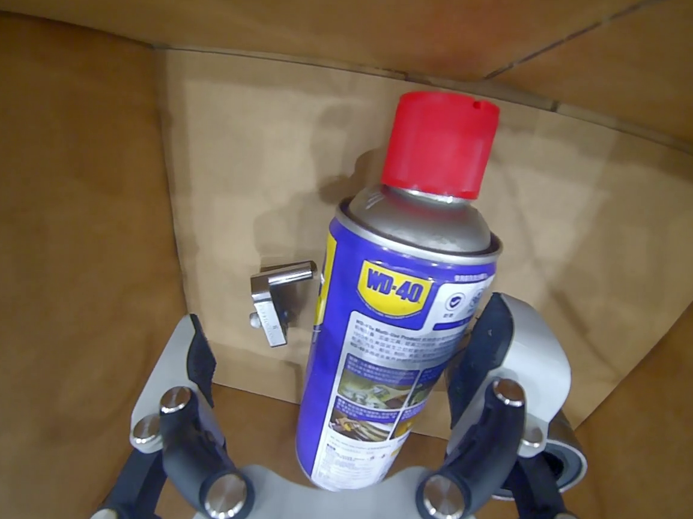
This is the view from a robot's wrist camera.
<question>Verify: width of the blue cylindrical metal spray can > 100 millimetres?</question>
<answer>No.</answer>
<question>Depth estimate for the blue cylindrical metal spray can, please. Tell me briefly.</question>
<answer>95 millimetres or so.</answer>
